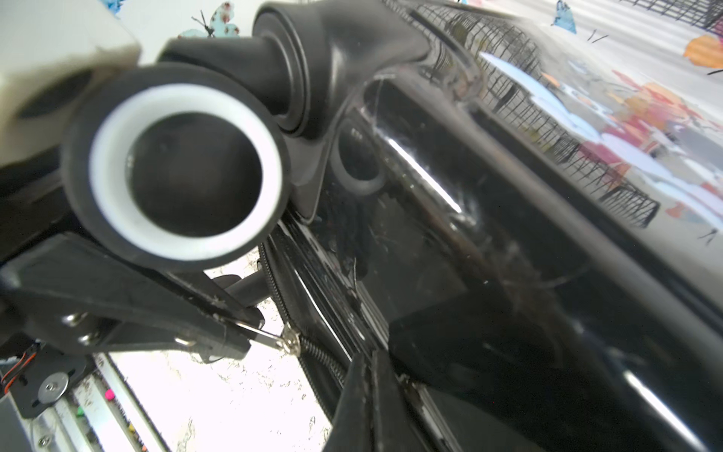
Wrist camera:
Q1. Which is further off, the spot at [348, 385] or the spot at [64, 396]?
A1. spot at [64, 396]

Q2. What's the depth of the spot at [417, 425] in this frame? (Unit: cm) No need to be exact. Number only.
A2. 8

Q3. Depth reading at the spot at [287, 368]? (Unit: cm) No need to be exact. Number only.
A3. 33

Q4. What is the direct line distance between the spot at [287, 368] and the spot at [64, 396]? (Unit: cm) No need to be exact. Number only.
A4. 27

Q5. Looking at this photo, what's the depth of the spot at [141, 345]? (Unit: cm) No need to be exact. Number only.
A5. 12

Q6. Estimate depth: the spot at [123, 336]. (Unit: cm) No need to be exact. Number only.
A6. 11

